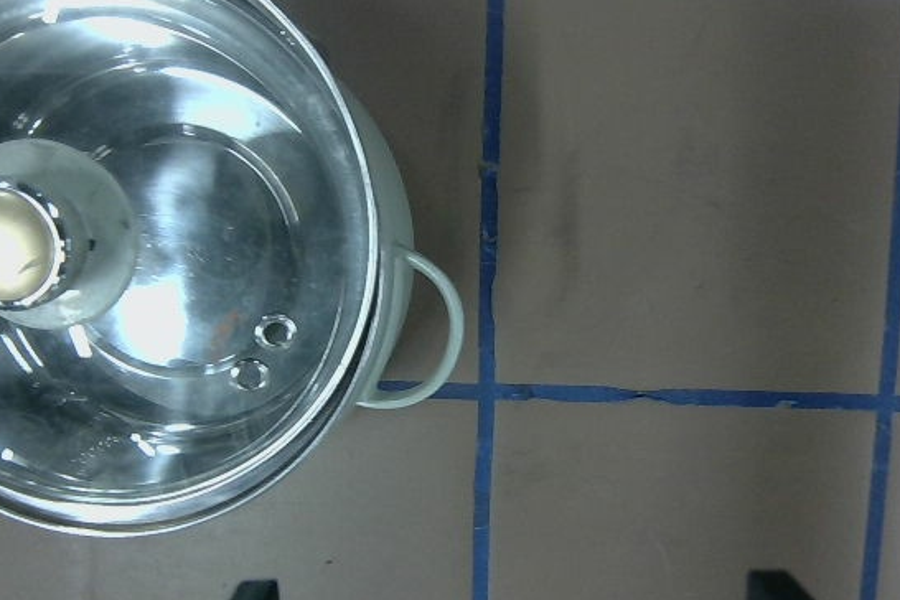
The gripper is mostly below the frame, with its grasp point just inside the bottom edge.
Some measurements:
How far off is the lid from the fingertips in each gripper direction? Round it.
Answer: 14 cm left; 7 cm up; 12 cm forward
